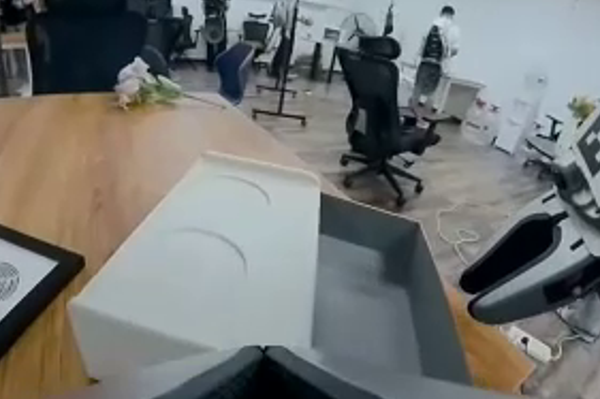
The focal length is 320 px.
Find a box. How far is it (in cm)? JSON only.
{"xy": [203, 261], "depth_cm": 22.6}
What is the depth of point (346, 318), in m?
0.28
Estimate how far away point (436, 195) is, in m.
2.24
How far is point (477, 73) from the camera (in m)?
3.91
